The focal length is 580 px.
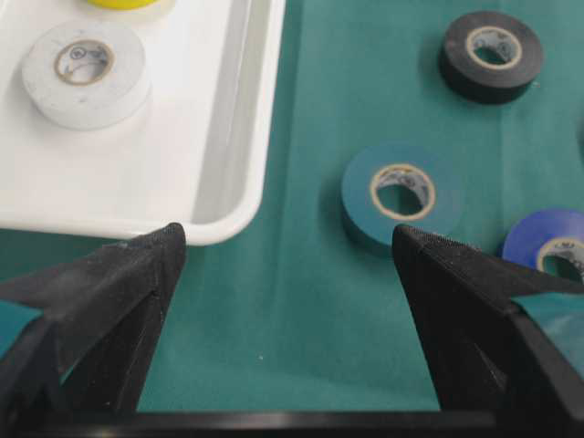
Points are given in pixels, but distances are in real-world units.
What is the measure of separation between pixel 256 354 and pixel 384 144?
0.472 feet

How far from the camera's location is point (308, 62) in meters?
0.396

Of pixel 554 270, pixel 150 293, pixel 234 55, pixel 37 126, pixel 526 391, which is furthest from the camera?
pixel 234 55

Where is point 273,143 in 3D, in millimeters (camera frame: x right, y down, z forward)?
(-6, -45, 367)

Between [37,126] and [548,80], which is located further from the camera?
[548,80]

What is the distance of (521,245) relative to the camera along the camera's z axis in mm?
321

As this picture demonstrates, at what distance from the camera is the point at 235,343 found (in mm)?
309

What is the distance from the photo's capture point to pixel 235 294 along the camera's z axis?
12.66 inches

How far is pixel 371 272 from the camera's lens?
1.081 feet

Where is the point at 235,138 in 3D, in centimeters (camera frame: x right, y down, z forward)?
(-2.9, -4.6, 35.3)

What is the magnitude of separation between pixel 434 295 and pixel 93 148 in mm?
278

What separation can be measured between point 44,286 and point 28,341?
2.0 centimetres

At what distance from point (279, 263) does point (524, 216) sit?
150 mm

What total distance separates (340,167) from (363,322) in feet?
0.324

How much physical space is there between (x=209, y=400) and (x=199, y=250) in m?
0.083

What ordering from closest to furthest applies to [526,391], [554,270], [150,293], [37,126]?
[526,391] → [150,293] → [554,270] → [37,126]

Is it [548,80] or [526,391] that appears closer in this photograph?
[526,391]

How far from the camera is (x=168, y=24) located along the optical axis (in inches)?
15.97

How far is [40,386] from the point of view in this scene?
8.9 centimetres

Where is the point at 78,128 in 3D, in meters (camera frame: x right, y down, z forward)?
(-0.127, -0.054, 0.360)

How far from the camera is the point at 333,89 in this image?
1.269 feet

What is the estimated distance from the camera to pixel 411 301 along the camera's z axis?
15.2cm

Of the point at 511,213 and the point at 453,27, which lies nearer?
the point at 511,213
